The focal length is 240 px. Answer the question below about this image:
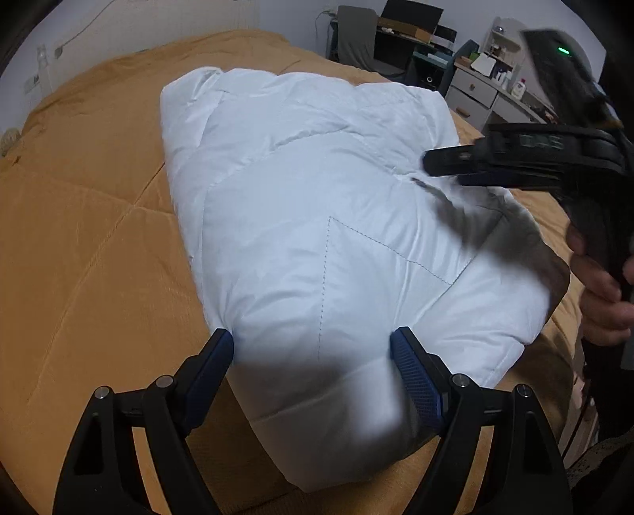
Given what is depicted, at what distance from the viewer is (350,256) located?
12.1 cm

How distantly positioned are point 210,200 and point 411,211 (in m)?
0.124

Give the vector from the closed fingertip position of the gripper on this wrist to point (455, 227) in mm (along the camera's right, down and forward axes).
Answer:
(99, -61, 20)

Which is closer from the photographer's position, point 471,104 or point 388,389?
point 388,389

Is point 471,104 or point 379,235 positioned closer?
point 379,235

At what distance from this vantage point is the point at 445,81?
92.8 cm

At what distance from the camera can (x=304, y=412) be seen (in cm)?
9.5

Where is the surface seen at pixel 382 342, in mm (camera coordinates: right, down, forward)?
(32, 37, 110)

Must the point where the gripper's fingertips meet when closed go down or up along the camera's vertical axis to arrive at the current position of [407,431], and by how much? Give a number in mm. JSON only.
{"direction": "down", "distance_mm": 42}

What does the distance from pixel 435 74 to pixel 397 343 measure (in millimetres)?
1572

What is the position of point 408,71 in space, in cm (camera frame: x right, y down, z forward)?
(57.7, -120.2, 106.9)

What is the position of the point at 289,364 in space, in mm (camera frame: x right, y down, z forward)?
(-11, 44, 102)

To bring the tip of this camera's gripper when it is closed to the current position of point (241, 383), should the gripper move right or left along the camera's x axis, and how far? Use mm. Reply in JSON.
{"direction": "left", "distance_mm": 36}

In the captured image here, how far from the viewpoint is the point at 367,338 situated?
0.356 ft

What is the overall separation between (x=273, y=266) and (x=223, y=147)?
0.309ft

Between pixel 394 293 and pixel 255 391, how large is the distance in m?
0.087

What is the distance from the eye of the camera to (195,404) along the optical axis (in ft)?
0.208

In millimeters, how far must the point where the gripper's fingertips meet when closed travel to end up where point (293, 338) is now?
28

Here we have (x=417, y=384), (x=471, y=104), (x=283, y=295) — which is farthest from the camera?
(x=471, y=104)

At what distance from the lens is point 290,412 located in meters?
0.097

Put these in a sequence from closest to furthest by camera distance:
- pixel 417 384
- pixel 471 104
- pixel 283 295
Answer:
pixel 417 384
pixel 283 295
pixel 471 104

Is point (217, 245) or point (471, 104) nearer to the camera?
point (217, 245)

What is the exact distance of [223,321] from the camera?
4.59 inches

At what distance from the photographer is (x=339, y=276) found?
0.115 metres

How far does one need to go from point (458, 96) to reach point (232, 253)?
1496 mm

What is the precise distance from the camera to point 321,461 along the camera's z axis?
0.084m
